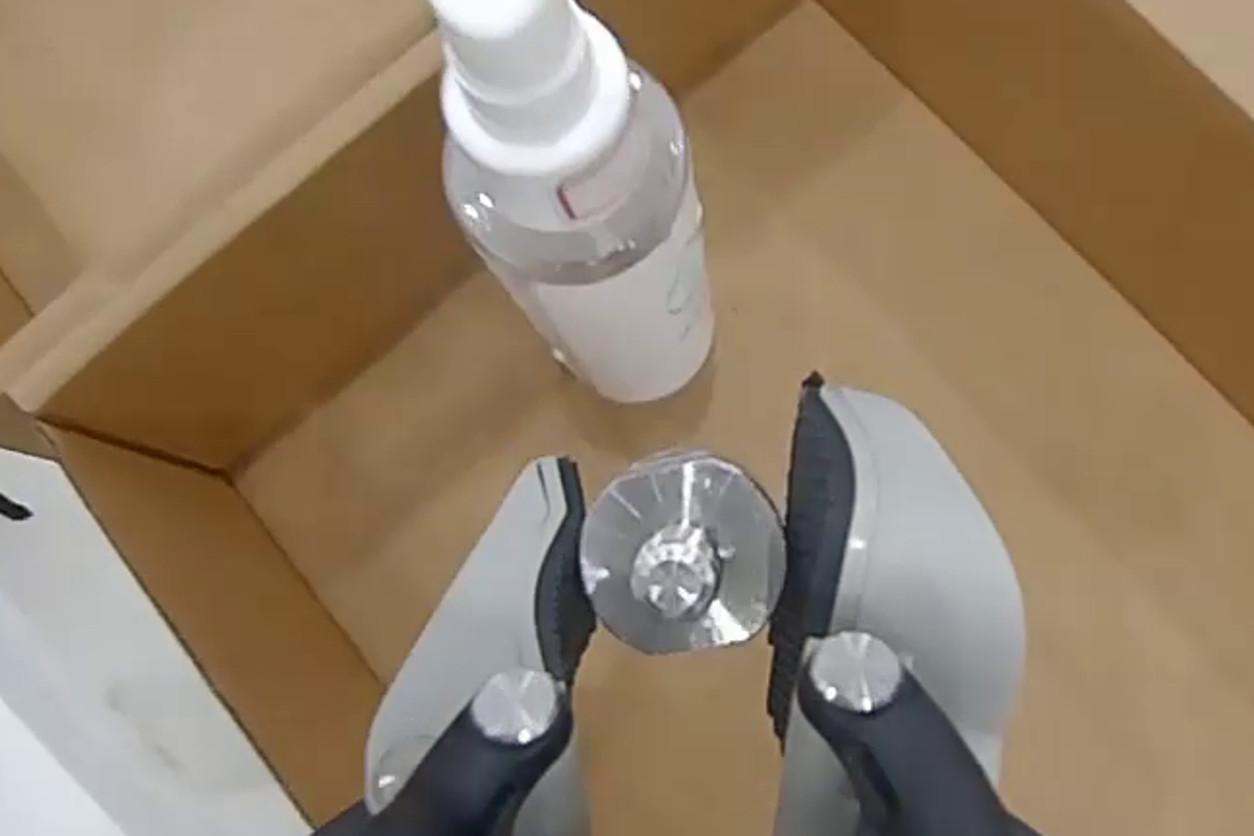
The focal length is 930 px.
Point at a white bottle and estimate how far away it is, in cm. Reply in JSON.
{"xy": [566, 157], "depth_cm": 12.5}
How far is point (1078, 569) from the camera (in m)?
0.222
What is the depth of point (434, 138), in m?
0.200
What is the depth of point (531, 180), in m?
0.127
